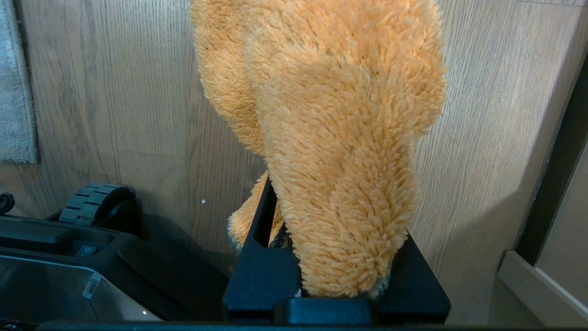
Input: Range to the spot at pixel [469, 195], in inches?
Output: 21.0 inches.
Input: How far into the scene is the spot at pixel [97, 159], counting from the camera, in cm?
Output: 53.9 centimeters.
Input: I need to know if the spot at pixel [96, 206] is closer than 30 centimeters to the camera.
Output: No.
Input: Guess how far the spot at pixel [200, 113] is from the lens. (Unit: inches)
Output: 19.9 inches.
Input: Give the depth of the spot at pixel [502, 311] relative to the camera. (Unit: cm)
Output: 60.1 centimeters.
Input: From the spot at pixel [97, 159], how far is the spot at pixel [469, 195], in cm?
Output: 68.5 centimeters.
